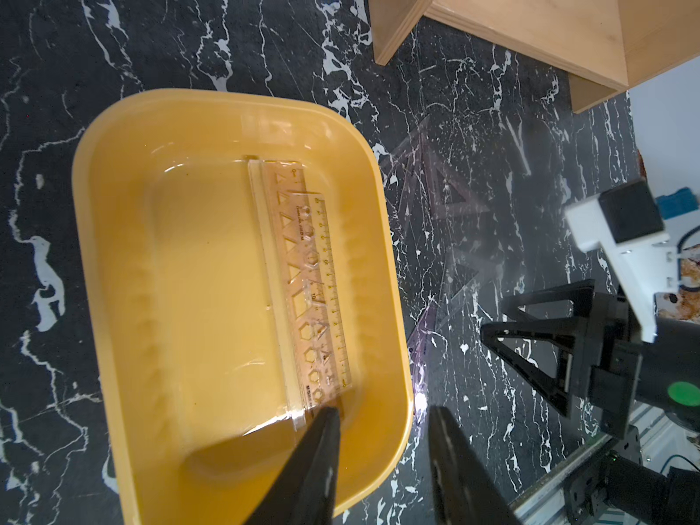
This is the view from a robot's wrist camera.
L/R offset to the storage box at (121, 295) from the tips? Reply in plain English.
Answer: Something like 14.6 centimetres left.
The shallow yellow-orange tray at (113, 254): how far in front of the fingers, along the direction the hand points? Reply in plain English.
Answer: Something like 8.1 centimetres.
How far is the storage box at (121, 295) from where the picture was taken? Reply in plain English.
Answer: Approximately 16.1 centimetres.
